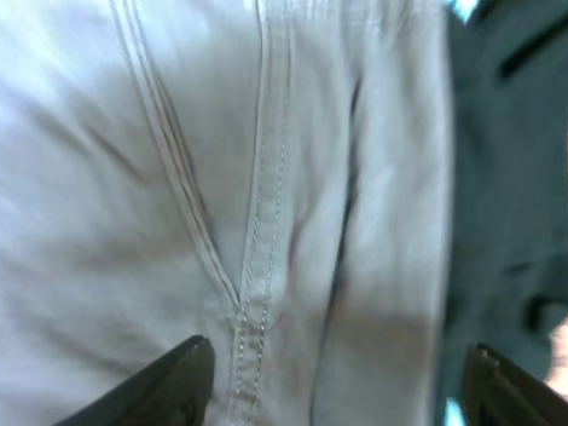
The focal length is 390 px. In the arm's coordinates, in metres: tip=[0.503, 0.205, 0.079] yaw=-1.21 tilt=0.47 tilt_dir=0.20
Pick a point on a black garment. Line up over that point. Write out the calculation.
Black garment: at (523, 42)
Where the gripper would land: (330, 324)
Error right in the picture ≈ 0.074 m
Error up in the picture ≈ 0.102 m
Picture right, in the arm's axes = (cos(yaw), sin(yaw)) = (cos(-1.21), sin(-1.21)) = (0.353, -0.936)
Picture up, in the arm's axes = (-sin(yaw), cos(yaw)) = (0.936, 0.353)
Move = error right × picture right + error up × picture up = 0.074 × (0.353, -0.936) + 0.102 × (0.936, 0.353) = (0.122, -0.033) m
Target = tip + move = (0.503, 0.205) + (0.122, -0.033) = (0.625, 0.172) m
Length of the move = √(0.122² + (-0.033)²) = 0.126 m
Lined up already (within 0.02 m)? 0.126 ≥ 0.02, so no
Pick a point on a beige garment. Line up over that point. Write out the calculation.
Beige garment: at (203, 153)
Where the gripper would land: (330, 324)
Error right in the picture ≈ -0.042 m
Error up in the picture ≈ 0.055 m
Picture right, in the arm's axes = (cos(yaw), sin(yaw)) = (cos(-1.21), sin(-1.21)) = (0.353, -0.936)
Picture up, in the arm's axes = (-sin(yaw), cos(yaw)) = (0.936, 0.353)
Move = error right × picture right + error up × picture up = -0.042 × (0.353, -0.936) + 0.055 × (0.936, 0.353) = (0.037, 0.059) m
Target = tip + move = (0.503, 0.205) + (0.037, 0.059) = (0.540, 0.264) m
Length of the move = √(0.037² + 0.059²) = 0.070 m
Lined up already (within 0.02 m)? 0.070 ≥ 0.02, so no
